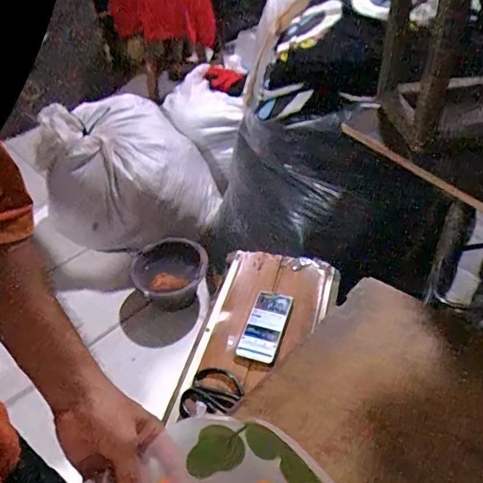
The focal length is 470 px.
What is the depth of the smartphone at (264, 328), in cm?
89.6
